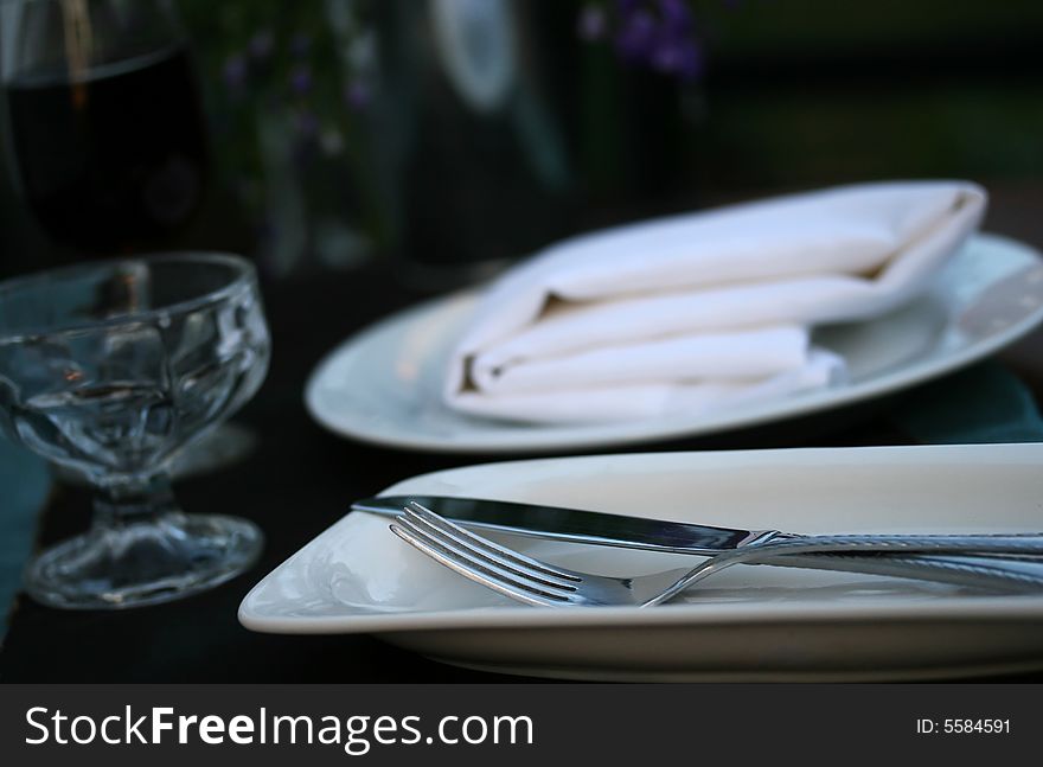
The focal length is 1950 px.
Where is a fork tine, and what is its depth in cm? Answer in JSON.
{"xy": [485, 557], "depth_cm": 47.8}
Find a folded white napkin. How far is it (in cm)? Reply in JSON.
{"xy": [701, 305], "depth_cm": 63.5}
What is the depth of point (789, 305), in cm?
63.2
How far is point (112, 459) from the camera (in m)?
0.56
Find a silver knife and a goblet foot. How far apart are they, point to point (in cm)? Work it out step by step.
Silver knife: pixel (571, 524), depth ≈ 49.2 cm
Goblet foot: pixel (144, 561), depth ≈ 56.6 cm
Difference in the image plane ≈ 12.3 cm
Depth difference = 56.6 - 49.2 = 7.4 cm
Total distance = √(difference in the image plane² + depth difference²) = √(12.3² + 7.4²) = 14.4 cm
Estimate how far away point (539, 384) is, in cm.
62.9
